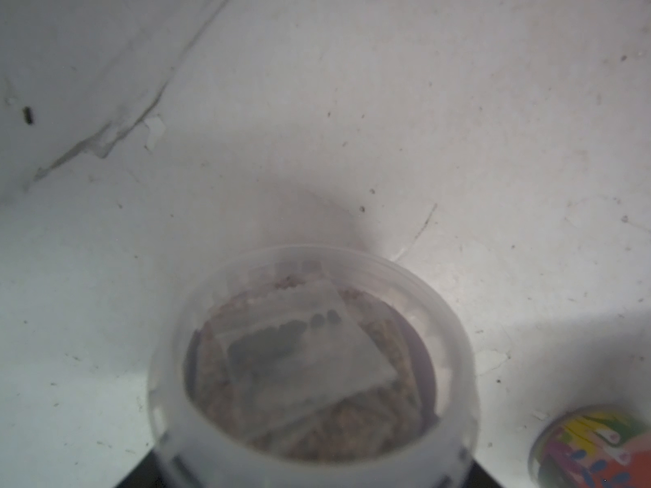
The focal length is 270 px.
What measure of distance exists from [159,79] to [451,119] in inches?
3.60

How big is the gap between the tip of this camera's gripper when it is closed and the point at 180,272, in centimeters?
6.2

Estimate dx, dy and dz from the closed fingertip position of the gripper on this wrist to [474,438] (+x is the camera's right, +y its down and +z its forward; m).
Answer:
(0.069, 0.030, 0.028)

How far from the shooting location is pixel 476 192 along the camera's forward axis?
0.094 meters

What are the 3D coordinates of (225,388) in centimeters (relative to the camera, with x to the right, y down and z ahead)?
(-2.5, 3.3, 6.7)

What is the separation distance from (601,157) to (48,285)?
196 millimetres

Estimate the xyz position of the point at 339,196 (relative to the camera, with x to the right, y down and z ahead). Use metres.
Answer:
(0.004, -0.015, 0.093)

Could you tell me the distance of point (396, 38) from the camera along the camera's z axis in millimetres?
81

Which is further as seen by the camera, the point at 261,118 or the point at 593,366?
the point at 593,366

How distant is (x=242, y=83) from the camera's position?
0.271 ft

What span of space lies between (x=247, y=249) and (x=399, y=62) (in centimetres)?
7.4

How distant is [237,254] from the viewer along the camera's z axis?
97 millimetres

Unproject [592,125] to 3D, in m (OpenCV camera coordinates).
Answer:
(0.083, -0.035, 0.090)

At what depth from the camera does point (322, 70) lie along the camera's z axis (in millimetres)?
83

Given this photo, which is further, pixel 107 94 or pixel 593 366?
pixel 593 366

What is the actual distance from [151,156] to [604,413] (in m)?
0.196

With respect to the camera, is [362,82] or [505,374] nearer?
[362,82]

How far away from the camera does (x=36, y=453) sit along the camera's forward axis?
11.7 cm

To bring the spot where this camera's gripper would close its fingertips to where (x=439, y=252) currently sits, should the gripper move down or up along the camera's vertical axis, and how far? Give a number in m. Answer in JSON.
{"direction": "up", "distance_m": 0.046}

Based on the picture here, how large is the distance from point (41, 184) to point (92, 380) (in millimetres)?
75

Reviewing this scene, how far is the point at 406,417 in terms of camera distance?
67 millimetres

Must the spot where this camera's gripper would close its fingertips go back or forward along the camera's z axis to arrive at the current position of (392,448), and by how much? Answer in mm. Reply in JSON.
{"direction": "back", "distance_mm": 34}

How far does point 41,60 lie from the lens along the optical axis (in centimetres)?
7.8

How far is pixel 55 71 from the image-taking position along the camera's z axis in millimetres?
79
